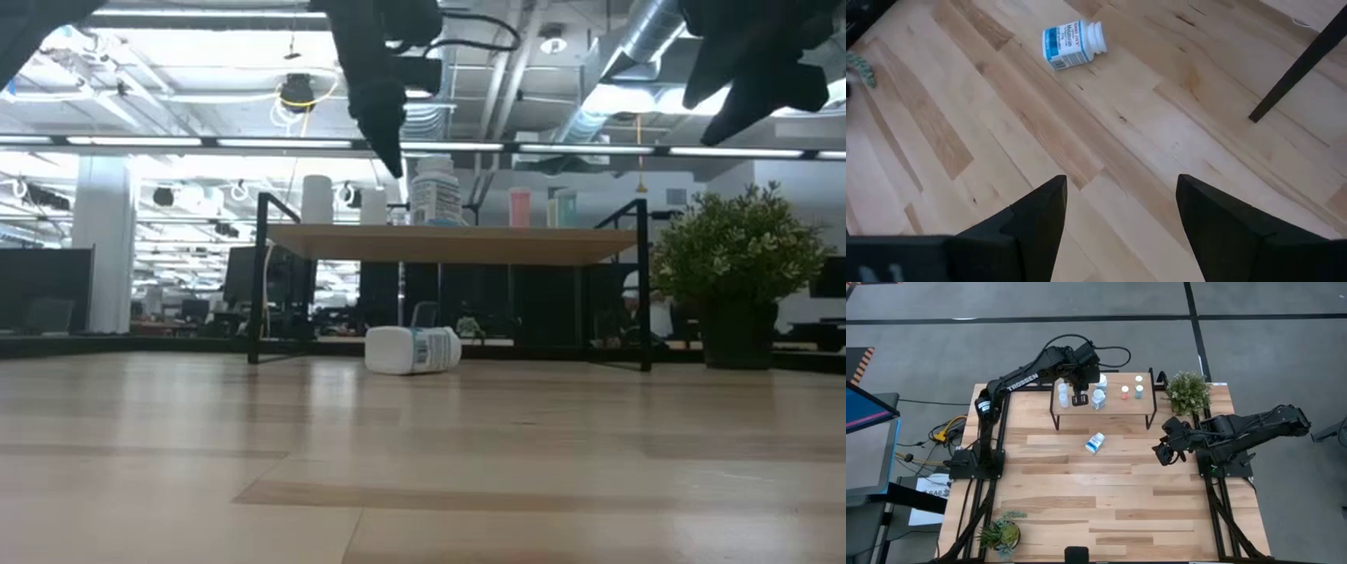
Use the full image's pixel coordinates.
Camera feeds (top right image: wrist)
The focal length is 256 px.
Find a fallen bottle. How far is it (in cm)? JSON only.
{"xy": [1071, 43], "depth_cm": 33.0}
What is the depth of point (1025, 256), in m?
0.062
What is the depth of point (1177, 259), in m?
0.274
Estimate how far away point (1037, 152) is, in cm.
34.7
